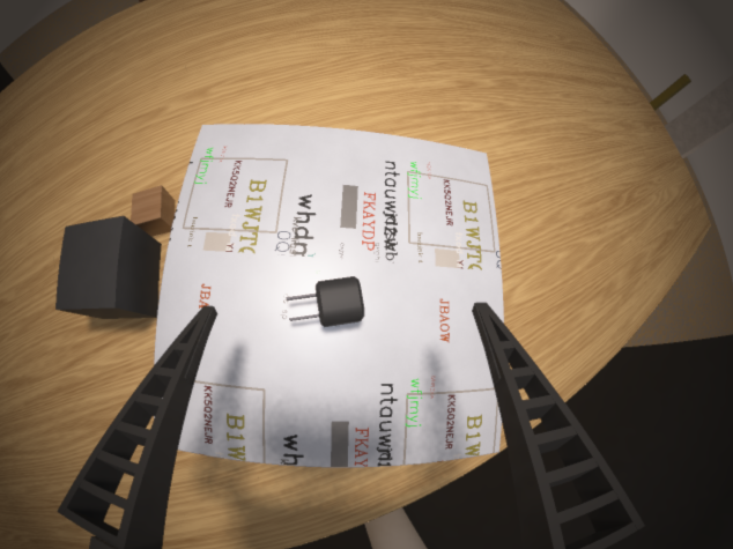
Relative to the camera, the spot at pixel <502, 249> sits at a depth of 27.3 cm.
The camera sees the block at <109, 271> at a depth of 15.4 cm.
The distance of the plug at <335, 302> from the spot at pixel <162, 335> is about 12.5 cm.
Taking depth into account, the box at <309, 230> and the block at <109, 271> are 14.4 cm apart.
